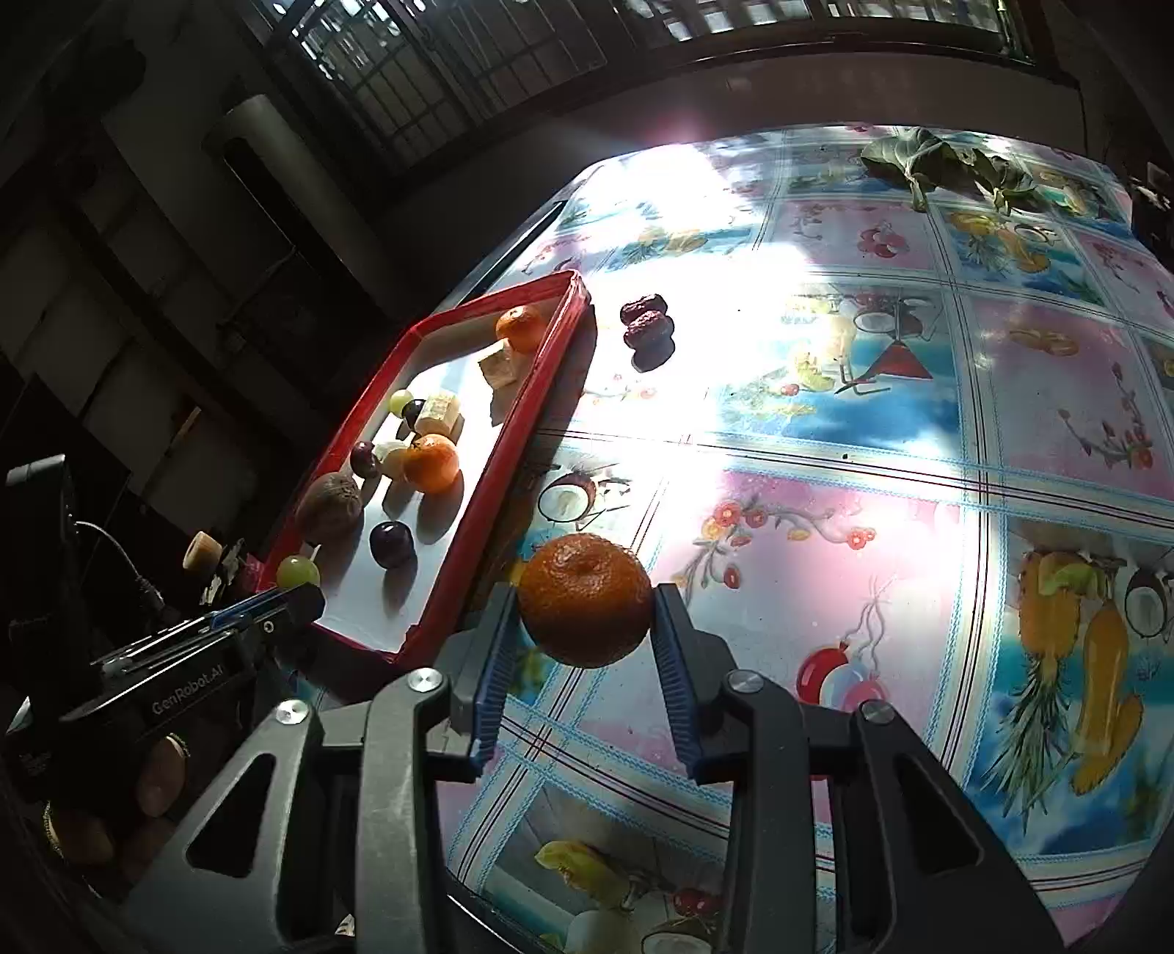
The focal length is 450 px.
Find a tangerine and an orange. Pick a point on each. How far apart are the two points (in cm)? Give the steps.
Tangerine: at (523, 326), depth ≈ 31.0 cm
Orange: at (585, 594), depth ≈ 10.5 cm
Gap across the image ≈ 14.6 cm
Depth gap = 31.0 − 10.5 = 20.5 cm
Straight-line distance = √(gap across the image² + depth gap²) = √(14.6² + 20.5²) = 25.2 cm
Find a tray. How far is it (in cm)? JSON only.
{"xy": [442, 343], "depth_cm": 41.2}
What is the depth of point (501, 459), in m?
0.23
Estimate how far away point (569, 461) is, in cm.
24.6
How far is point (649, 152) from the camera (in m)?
0.52
